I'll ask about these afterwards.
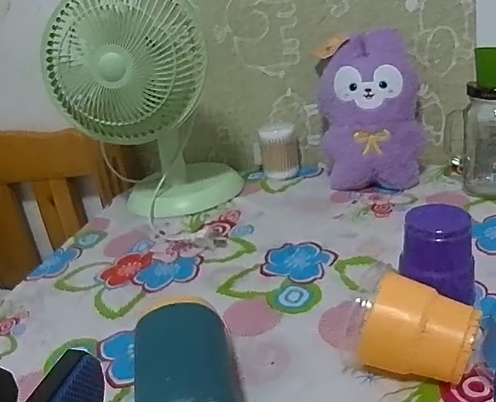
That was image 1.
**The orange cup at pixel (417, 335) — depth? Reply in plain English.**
In camera coordinates, the orange cup at pixel (417, 335) has a depth of 26.7 centimeters.

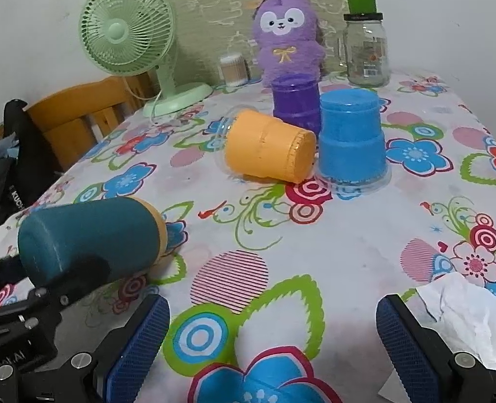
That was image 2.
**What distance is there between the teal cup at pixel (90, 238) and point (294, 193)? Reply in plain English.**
The distance separating the teal cup at pixel (90, 238) and point (294, 193) is roughly 18.5 centimeters.

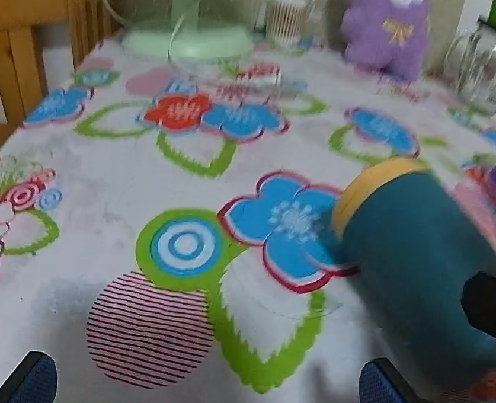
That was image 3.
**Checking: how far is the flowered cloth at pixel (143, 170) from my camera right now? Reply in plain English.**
Looking through the camera, the flowered cloth at pixel (143, 170) is about 23.4 centimeters away.

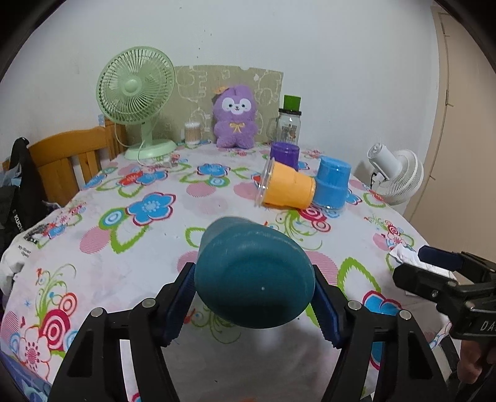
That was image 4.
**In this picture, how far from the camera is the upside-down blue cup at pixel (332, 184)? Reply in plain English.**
The camera depth at the upside-down blue cup at pixel (332, 184) is 27.9 centimeters.

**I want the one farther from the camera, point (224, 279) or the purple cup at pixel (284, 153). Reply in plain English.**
Between point (224, 279) and the purple cup at pixel (284, 153), the one lying at greater depth is the purple cup at pixel (284, 153).

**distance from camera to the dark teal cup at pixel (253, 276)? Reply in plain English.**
In this image, the depth of the dark teal cup at pixel (253, 276) is roughly 8.1 centimeters.

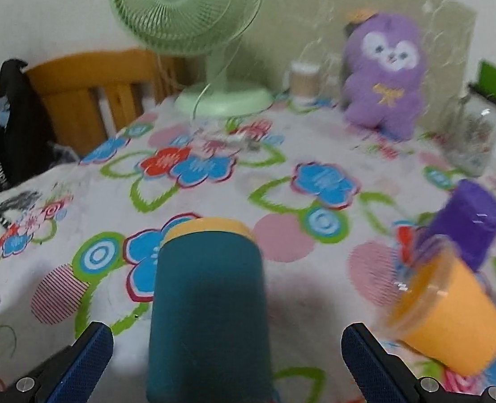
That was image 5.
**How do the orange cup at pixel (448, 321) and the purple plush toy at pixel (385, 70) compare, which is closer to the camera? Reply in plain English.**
Between the orange cup at pixel (448, 321) and the purple plush toy at pixel (385, 70), the one closer to the camera is the orange cup.

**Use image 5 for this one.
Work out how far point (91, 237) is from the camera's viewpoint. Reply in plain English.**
The camera depth at point (91, 237) is 23.0 centimeters.

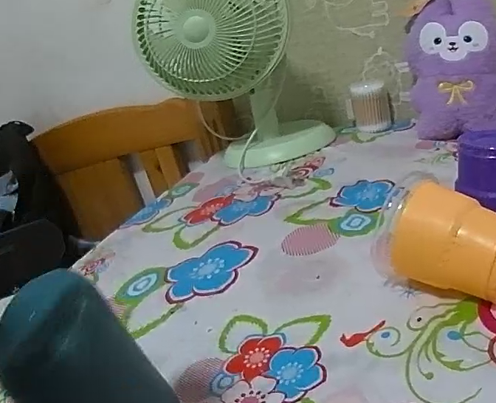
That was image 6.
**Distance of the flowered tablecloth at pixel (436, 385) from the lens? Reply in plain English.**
The z-distance from the camera to the flowered tablecloth at pixel (436, 385) is 20.5 centimeters.

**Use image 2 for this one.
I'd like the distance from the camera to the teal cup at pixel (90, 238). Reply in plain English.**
The z-distance from the camera to the teal cup at pixel (90, 238) is 16.5 centimeters.

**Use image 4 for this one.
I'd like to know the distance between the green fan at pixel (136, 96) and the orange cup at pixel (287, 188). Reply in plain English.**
The straight-line distance between the green fan at pixel (136, 96) and the orange cup at pixel (287, 188) is 42.1 centimeters.

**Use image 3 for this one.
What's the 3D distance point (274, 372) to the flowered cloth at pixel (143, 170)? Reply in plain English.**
The straight-line distance between point (274, 372) and the flowered cloth at pixel (143, 170) is 15.4 centimeters.

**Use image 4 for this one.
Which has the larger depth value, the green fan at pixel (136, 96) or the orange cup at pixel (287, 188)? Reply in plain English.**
Between the orange cup at pixel (287, 188) and the green fan at pixel (136, 96), the one that lies farther from the camera is the green fan.

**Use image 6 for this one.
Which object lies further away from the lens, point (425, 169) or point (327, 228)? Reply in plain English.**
Comparing point (327, 228) and point (425, 169), the more distant object is point (425, 169).

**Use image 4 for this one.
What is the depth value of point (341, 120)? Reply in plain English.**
The z-distance from the camera to point (341, 120) is 67.1 centimeters.

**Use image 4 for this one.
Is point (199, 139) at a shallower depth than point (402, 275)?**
No.

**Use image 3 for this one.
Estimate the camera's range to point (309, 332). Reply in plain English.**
From the lens, point (309, 332) is about 15.9 centimeters away.

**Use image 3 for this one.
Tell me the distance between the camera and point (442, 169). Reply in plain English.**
Measured from the camera, point (442, 169) is 29.9 centimeters away.

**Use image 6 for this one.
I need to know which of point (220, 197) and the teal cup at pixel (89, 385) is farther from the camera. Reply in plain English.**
Of the two, point (220, 197) and the teal cup at pixel (89, 385), the farther is point (220, 197).

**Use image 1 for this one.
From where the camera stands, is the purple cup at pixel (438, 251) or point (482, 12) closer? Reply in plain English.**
Between the purple cup at pixel (438, 251) and point (482, 12), the lens is nearest to the purple cup at pixel (438, 251).

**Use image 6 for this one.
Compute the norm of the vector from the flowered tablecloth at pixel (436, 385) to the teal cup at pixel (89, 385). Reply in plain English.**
Measured point to point, the flowered tablecloth at pixel (436, 385) and the teal cup at pixel (89, 385) are 17.0 centimeters apart.

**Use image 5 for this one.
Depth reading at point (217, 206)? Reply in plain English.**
By my estimate, point (217, 206) is 26.2 centimeters from the camera.

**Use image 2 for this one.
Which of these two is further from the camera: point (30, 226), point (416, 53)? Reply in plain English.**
Ranking point (30, 226) and point (416, 53) by depth, the farther comes out as point (416, 53).

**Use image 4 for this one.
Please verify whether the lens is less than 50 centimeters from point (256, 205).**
Yes.

